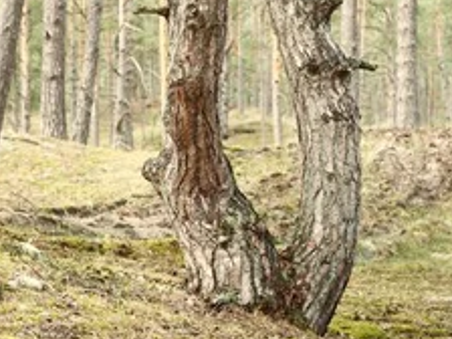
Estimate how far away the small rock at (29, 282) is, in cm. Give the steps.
Edge pixels: (9, 280), (47, 285)
Actual span ≈ 24.1 cm
Apparent span = √((47 - 9)² + (285 - 280)²) = 38 px
Focal length ≈ 950 px
Depth = focal length · actual span / apparent span = 950 · 24.1 / 38 = 602.5 cm
